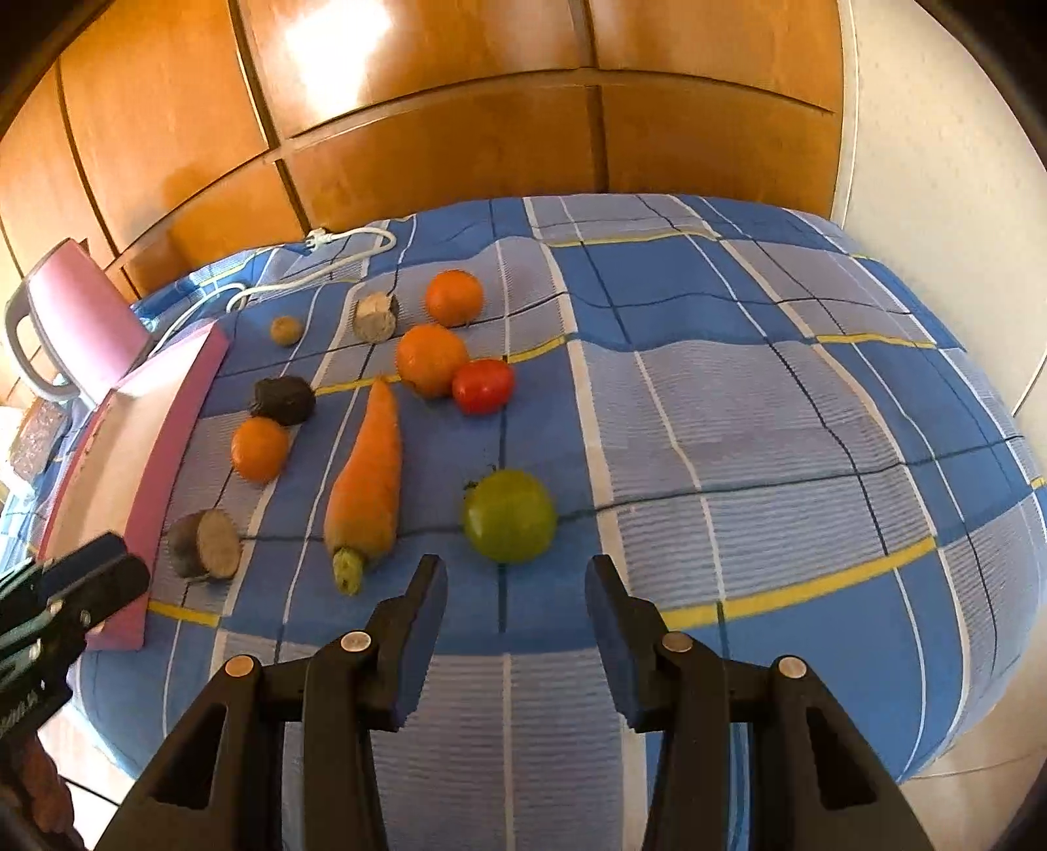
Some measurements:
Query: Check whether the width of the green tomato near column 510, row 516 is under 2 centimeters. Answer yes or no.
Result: no
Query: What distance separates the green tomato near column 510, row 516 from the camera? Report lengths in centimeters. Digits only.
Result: 13.3
